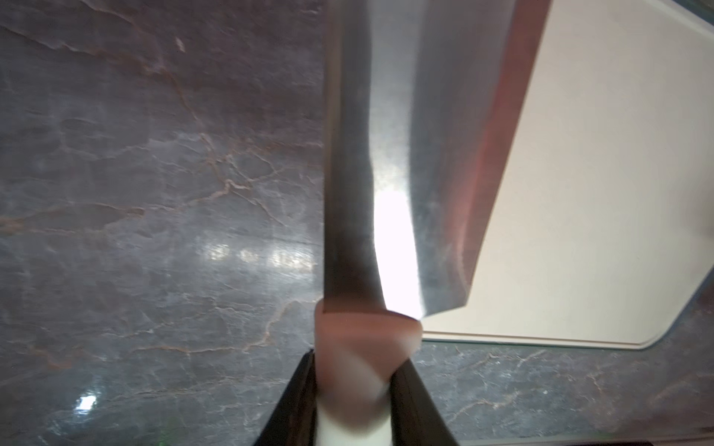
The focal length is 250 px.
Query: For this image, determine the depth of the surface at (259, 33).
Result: About 14 cm from the camera.
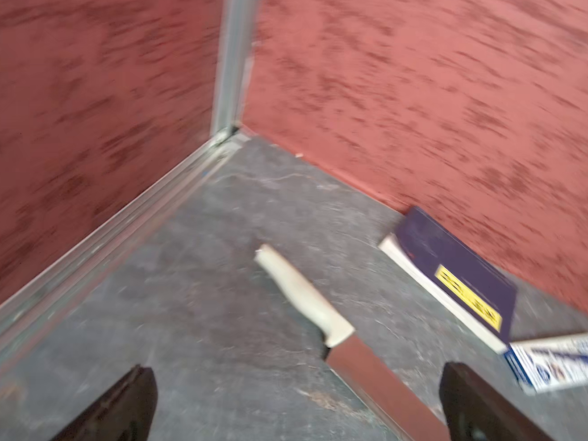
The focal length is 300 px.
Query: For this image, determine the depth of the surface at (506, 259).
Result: About 49 cm from the camera.
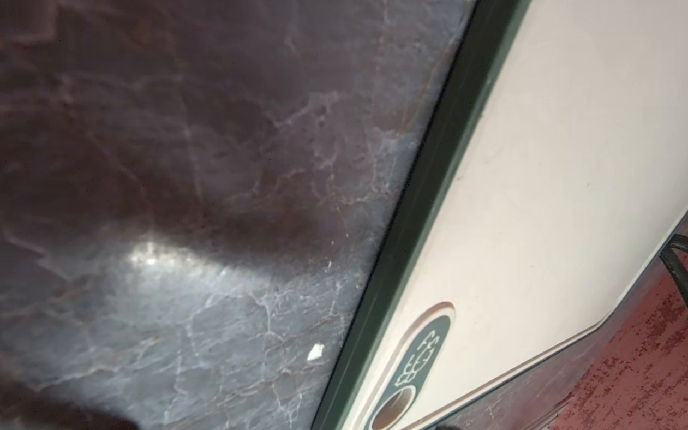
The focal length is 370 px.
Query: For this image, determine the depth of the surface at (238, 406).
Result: About 11 cm from the camera.
